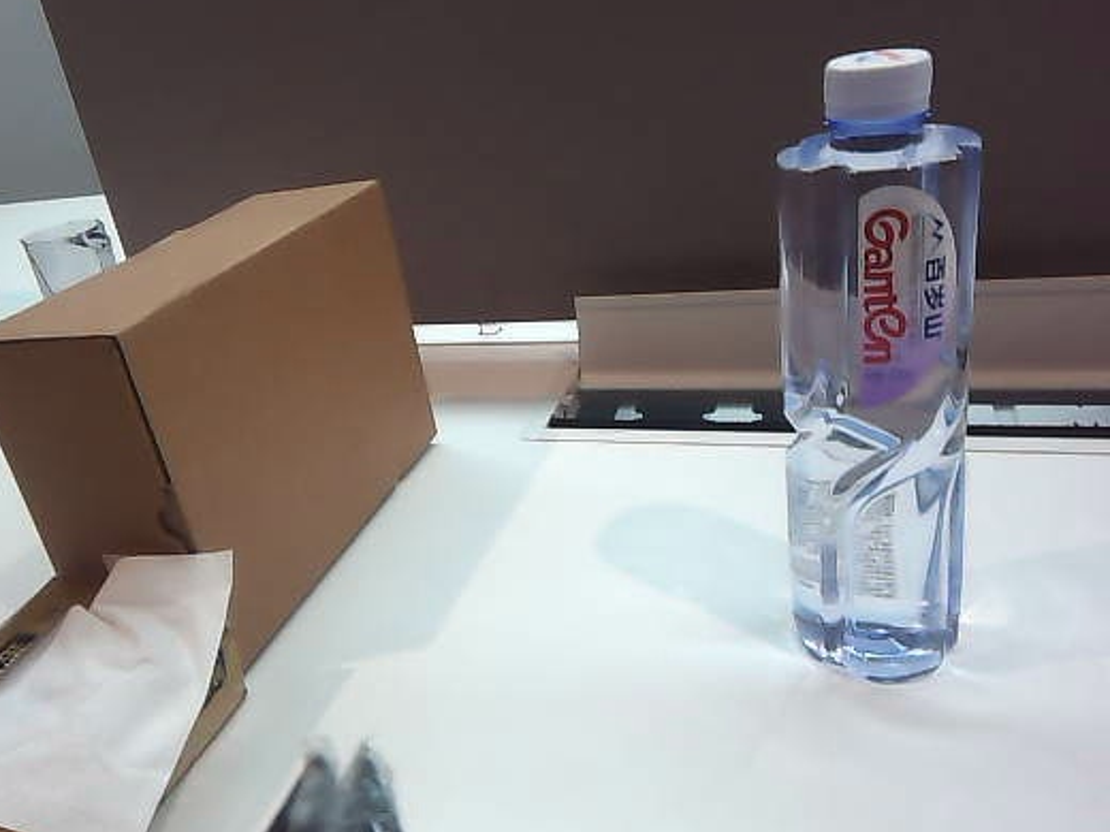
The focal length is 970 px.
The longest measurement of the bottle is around 0.235 meters.
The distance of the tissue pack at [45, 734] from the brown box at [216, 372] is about 0.159 meters.
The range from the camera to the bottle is 0.328 meters.
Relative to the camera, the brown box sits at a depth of 0.429 meters.
